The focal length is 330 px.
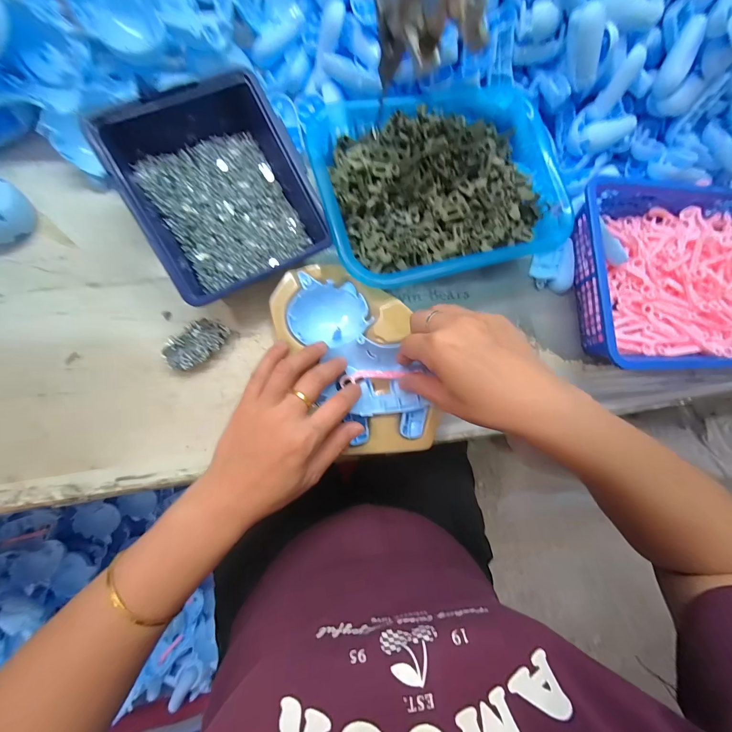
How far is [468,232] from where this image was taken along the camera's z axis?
1.118 ft

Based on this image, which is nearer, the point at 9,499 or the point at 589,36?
the point at 9,499

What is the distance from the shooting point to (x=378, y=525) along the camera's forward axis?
1.244 feet

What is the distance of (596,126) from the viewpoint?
0.371 meters

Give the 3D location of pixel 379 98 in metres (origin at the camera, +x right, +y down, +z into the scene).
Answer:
(0.014, -0.280, 0.340)

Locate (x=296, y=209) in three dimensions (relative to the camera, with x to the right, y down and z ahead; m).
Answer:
(-0.070, -0.157, 0.328)

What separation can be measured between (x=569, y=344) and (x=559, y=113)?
0.273 metres

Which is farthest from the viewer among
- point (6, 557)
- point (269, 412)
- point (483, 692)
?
point (6, 557)

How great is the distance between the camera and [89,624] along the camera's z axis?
21.8 centimetres

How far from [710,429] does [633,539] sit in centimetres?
86.2

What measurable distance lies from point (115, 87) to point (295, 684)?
18.97 inches

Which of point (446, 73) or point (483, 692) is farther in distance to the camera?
point (446, 73)

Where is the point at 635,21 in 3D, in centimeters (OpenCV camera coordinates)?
(27.3, -34.9, 33.0)

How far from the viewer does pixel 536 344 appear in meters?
0.385

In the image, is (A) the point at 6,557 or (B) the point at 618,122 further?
(A) the point at 6,557

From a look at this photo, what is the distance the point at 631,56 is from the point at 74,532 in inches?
41.09

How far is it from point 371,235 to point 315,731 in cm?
35.1

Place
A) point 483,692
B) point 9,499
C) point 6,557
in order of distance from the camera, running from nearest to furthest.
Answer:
point 483,692, point 9,499, point 6,557

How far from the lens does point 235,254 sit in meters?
0.318

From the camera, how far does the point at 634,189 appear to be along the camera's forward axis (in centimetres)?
37.6

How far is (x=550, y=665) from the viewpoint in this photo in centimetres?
17.6

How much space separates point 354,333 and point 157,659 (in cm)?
76.7

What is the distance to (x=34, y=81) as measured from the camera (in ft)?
0.949
